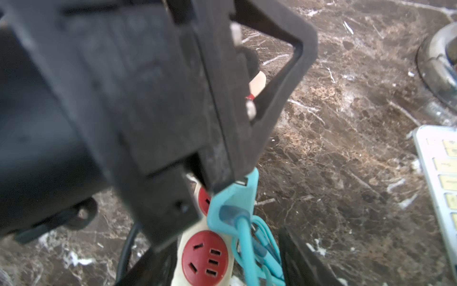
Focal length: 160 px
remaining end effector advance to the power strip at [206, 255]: 1.2 cm.
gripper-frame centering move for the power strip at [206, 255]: 1.8 cm to the left; 4.2 cm down.
